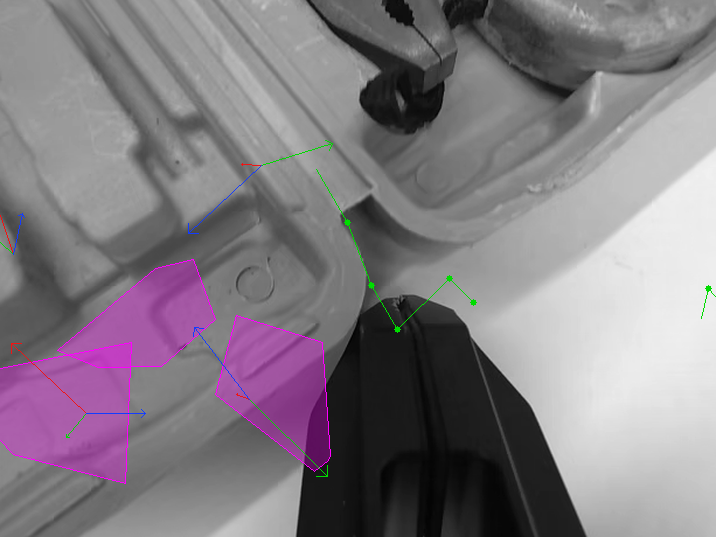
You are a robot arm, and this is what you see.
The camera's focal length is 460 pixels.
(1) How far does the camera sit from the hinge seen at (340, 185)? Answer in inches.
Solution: Approximately 3.7 inches.
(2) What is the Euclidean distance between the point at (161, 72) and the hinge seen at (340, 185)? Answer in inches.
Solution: Approximately 2.0 inches.
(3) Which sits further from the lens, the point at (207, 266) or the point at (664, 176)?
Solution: The point at (664, 176).
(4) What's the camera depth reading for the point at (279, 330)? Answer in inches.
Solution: Approximately 3.3 inches.
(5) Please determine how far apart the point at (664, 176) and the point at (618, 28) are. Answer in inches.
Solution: Approximately 1.6 inches.
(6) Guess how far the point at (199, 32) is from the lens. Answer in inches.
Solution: Approximately 4.0 inches.
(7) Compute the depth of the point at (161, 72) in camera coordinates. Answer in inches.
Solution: Approximately 4.1 inches.
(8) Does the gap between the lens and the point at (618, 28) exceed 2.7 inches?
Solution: Yes.
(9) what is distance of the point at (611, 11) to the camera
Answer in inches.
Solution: Approximately 4.0 inches.
